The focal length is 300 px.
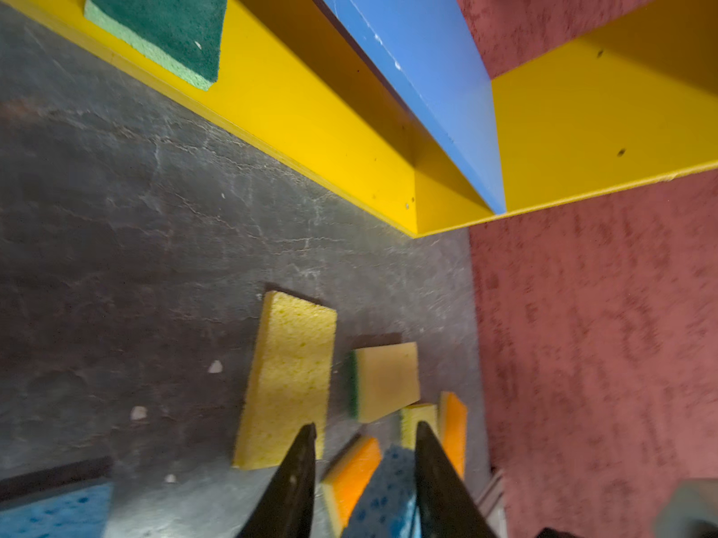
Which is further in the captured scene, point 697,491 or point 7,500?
point 7,500

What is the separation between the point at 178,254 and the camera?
0.683 ft

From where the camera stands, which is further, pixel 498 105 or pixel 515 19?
pixel 515 19

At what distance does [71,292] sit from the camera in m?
0.164

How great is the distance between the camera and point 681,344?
0.524 meters

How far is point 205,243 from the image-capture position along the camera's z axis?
224mm

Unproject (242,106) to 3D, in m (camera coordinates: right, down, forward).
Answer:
(-0.096, -0.126, 0.252)

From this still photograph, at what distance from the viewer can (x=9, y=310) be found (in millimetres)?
147

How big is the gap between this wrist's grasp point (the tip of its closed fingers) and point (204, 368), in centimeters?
16.0

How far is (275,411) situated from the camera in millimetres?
233

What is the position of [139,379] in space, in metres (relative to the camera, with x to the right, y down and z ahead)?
(-0.129, 0.061, 0.182)

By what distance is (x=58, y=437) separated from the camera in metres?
0.153

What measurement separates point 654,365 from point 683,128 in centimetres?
43.5

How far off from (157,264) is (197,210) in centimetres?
4.6

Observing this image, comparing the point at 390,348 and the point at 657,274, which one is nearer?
the point at 390,348

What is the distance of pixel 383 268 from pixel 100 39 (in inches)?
12.60

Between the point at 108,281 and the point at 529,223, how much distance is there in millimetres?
768

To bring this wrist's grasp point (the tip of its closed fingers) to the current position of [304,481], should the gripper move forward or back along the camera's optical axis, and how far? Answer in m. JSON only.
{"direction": "back", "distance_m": 0.018}

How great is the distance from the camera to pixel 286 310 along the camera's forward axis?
0.834ft

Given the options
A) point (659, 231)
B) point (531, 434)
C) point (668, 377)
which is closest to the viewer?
point (668, 377)

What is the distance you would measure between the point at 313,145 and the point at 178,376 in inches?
8.97

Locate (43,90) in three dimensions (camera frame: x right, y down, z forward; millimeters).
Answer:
(-170, -90, 167)

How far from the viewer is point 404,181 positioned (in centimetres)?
46.6

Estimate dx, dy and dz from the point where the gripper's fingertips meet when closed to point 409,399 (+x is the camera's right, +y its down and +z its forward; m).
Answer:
(0.061, 0.100, 0.280)

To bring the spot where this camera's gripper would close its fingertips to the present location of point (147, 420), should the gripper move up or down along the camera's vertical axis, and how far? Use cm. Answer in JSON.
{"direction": "down", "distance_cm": 3.4}

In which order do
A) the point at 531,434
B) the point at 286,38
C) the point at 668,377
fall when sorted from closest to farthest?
the point at 286,38
the point at 668,377
the point at 531,434

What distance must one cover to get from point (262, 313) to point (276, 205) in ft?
0.309
